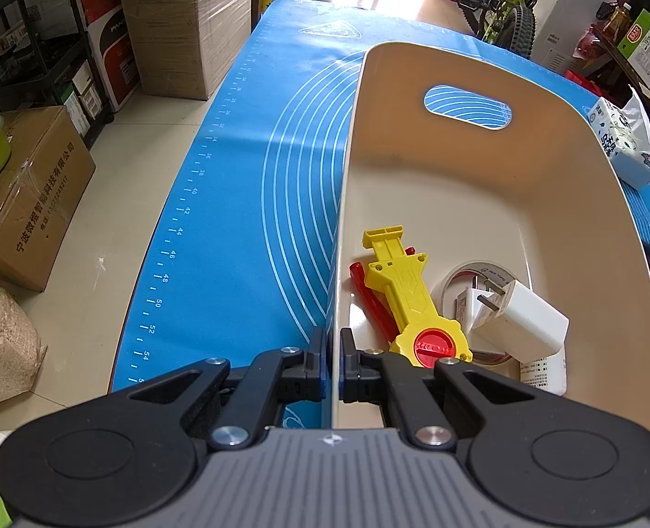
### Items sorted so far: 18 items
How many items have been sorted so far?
A total of 18 items have been sorted so far.

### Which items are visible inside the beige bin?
The bin contains a yellow plastic object with a red round part, a red stick-like item, a roll of tape, and white plug adapters.

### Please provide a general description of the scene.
A black gripper is positioned over a table covered with a blue mat bearing white printed markings. A beige bin with several small objects in it stands on the mat. Cardboard boxes, shelving, and part of a bicycle can be seen in the background.

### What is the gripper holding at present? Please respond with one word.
Nothing

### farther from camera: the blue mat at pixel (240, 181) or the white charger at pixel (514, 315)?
the blue mat

